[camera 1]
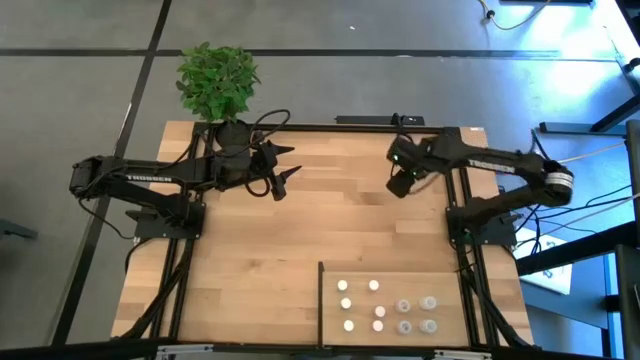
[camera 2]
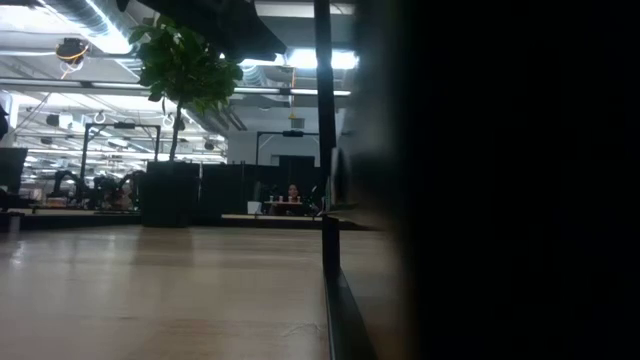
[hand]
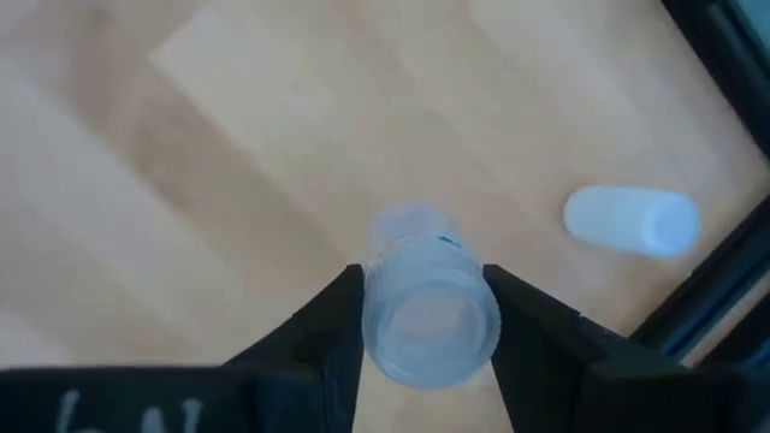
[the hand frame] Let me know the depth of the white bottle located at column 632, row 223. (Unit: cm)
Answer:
19 centimeters
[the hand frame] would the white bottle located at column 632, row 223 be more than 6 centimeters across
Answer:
no
